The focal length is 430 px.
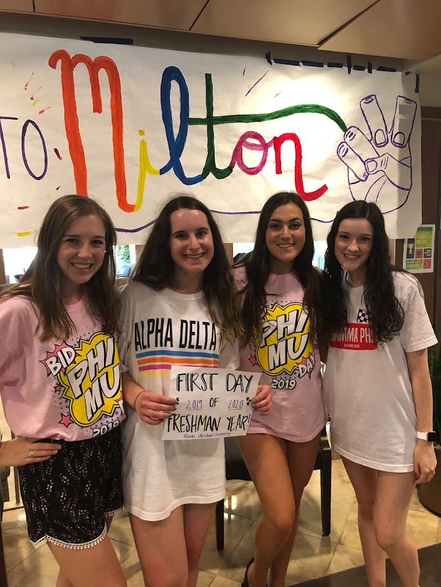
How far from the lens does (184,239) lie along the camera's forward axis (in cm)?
123

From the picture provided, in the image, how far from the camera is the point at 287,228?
4.68 ft

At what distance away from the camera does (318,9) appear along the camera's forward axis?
58.5 inches

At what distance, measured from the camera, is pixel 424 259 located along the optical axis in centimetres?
238

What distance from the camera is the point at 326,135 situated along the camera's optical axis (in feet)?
6.17

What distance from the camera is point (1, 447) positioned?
111cm

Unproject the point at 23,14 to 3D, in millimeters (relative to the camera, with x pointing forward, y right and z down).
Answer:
(1501, -692, -980)

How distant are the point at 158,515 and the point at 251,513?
125cm

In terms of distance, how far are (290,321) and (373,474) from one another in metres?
0.63

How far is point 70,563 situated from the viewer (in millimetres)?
1101

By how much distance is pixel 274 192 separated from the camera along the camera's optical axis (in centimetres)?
185

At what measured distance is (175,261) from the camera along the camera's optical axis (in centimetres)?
128

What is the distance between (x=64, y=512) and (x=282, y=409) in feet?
2.32

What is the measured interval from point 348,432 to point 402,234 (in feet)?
3.46

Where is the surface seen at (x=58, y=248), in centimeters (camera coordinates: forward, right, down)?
(112, -42, -12)

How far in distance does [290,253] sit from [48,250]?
748 mm

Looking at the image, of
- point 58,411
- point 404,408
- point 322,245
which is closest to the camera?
point 58,411

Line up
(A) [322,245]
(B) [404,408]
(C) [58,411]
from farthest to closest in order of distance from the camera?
(A) [322,245]
(B) [404,408]
(C) [58,411]

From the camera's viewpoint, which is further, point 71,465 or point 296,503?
point 296,503

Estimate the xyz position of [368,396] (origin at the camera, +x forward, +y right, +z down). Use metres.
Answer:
(1.40, 0.49, 0.34)

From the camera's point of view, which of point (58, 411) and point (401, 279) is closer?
point (58, 411)

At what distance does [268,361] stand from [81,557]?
759 mm

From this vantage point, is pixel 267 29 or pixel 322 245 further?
pixel 322 245
